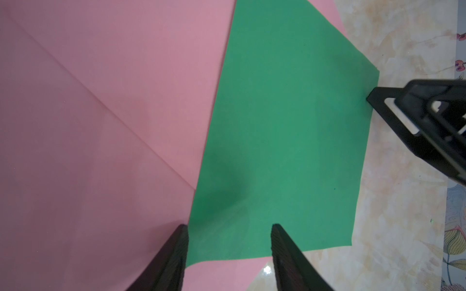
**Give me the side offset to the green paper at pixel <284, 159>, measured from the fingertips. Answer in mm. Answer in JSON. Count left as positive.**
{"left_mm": -41}

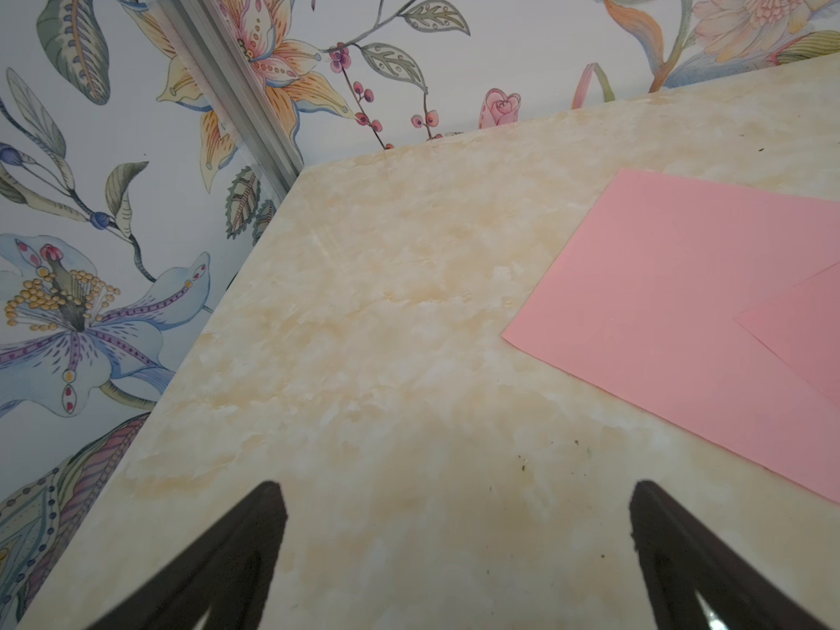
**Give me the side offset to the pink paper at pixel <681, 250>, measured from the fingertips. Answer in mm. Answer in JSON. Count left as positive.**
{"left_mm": -146}

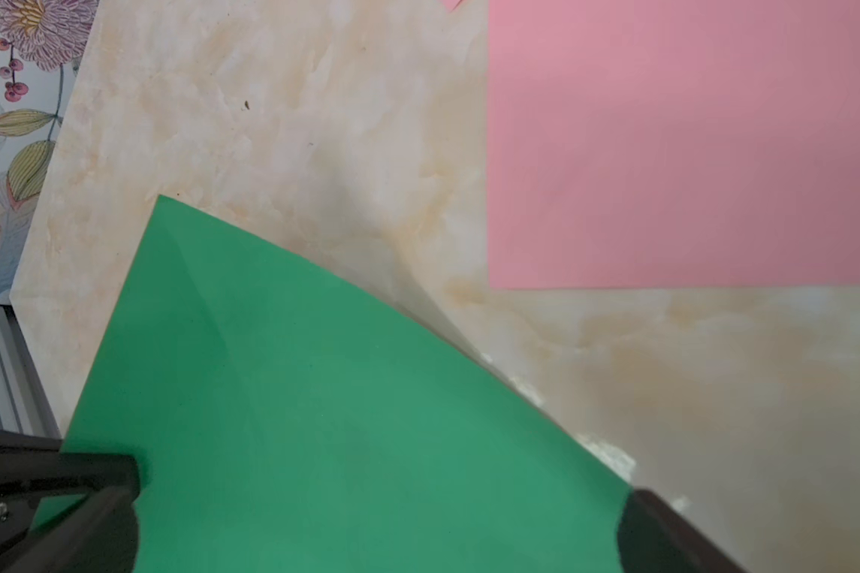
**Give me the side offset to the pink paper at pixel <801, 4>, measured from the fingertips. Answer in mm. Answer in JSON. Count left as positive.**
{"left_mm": -96}

